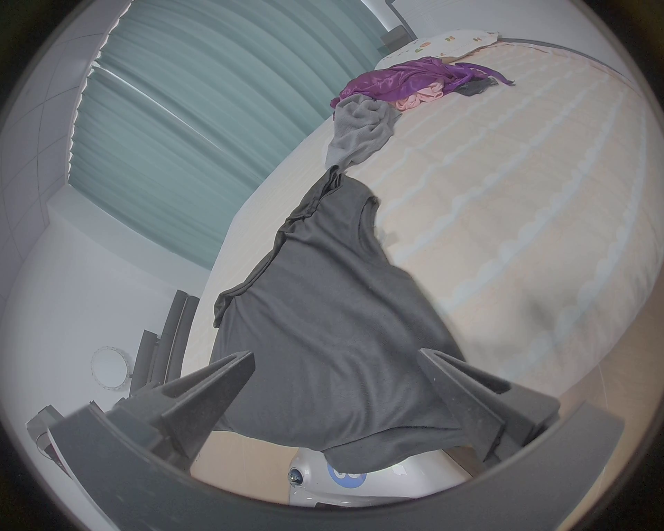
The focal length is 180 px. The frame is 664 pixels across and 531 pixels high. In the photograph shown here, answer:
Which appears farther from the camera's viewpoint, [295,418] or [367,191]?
[367,191]

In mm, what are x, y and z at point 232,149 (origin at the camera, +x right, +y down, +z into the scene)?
(-866, -1025, 1277)

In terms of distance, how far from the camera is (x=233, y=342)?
36.8 centimetres

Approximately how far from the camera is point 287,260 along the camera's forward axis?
1.196ft

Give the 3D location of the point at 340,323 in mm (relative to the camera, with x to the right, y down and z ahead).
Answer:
(11, 68, 204)

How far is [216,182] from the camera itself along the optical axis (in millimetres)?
1473

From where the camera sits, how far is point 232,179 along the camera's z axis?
1.49 metres

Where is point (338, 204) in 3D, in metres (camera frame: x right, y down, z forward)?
(0.014, -0.115, 0.325)

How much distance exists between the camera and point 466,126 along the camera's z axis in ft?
0.67

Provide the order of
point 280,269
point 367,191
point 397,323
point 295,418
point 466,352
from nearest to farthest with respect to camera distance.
point 466,352 → point 397,323 → point 295,418 → point 367,191 → point 280,269

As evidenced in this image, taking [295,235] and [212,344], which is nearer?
[295,235]

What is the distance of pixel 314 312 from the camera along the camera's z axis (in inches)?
9.55

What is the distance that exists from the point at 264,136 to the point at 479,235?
1.70 metres

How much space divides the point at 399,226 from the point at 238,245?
741 millimetres

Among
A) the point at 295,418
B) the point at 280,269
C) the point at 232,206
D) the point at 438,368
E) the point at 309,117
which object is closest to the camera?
the point at 438,368

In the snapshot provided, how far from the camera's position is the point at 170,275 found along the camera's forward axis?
1.83 m

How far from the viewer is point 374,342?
0.17 m

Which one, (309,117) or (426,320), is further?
(309,117)

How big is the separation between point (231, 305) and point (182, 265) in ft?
7.73

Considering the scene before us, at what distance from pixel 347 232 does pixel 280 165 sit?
3.717 ft

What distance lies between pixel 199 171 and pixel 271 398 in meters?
1.97

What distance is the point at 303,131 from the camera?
127.9cm

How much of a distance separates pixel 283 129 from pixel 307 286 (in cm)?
155.8
